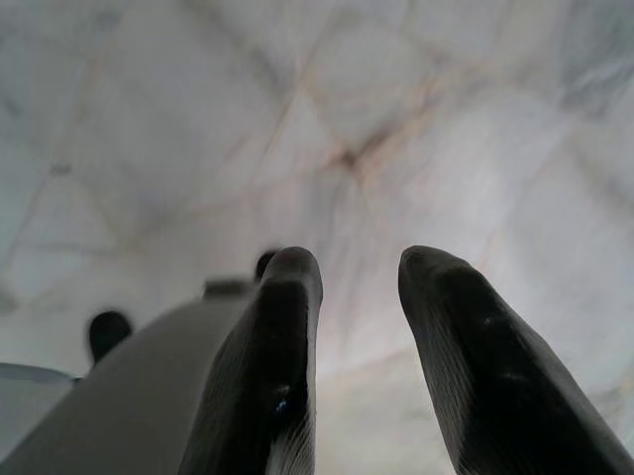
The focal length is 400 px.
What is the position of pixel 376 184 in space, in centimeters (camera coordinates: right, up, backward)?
(9.6, 7.9, -65.0)

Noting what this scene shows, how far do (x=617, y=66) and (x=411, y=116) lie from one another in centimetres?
35.2

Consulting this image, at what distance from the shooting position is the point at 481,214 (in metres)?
0.653

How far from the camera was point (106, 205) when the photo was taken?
64.9 centimetres

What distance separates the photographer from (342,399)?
0.658 metres

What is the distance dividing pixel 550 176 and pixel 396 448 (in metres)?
0.515

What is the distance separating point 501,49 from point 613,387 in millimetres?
592

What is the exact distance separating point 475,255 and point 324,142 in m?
0.309

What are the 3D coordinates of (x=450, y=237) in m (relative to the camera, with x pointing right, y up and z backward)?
(0.216, -0.007, -0.653)

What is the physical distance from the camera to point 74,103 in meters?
0.651

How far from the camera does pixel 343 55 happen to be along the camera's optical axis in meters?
0.647

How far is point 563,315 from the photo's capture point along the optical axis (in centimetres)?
66.3

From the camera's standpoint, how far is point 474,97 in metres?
0.650

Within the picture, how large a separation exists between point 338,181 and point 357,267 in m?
0.143

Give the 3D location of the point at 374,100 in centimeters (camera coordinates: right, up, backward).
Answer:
(9.3, 21.6, -64.8)

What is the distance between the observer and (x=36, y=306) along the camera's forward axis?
25.68 inches

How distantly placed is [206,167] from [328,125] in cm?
20.9

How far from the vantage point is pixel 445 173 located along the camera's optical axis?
0.651 meters
